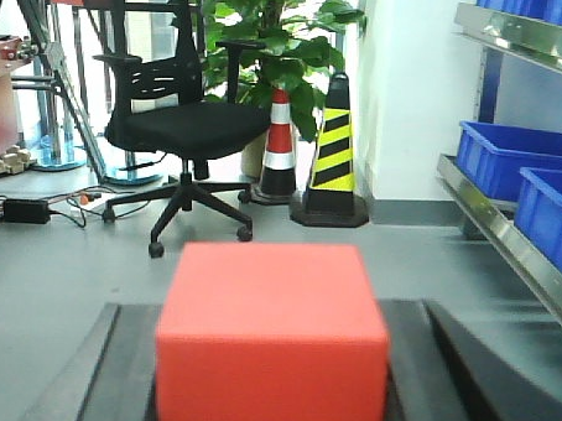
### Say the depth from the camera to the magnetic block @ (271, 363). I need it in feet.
0.3 ft.

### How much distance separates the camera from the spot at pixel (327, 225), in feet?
That's 8.2 ft.

